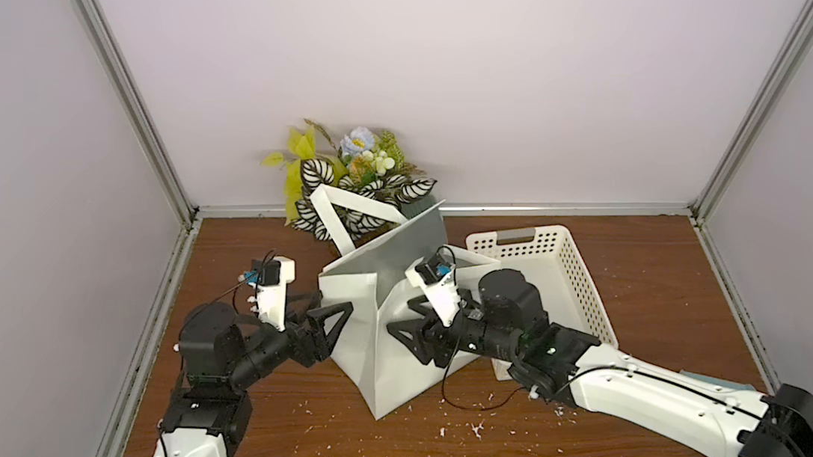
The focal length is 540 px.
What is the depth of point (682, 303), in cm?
107.3
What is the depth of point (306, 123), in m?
1.04
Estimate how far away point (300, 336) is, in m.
0.69
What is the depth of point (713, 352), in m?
1.02
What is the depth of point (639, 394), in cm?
53.4
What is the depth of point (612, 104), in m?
1.06
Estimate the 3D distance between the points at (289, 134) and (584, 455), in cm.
79.6
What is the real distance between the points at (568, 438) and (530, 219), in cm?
50.2
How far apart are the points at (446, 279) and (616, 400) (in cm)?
24.8
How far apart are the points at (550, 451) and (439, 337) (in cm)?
34.1
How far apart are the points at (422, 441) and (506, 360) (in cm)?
30.1
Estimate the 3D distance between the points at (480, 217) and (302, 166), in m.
0.48
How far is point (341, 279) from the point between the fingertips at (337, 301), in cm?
4.0
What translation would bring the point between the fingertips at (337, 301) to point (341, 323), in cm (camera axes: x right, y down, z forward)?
1.1, 2.6, -4.0
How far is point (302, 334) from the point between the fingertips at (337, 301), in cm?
10.2
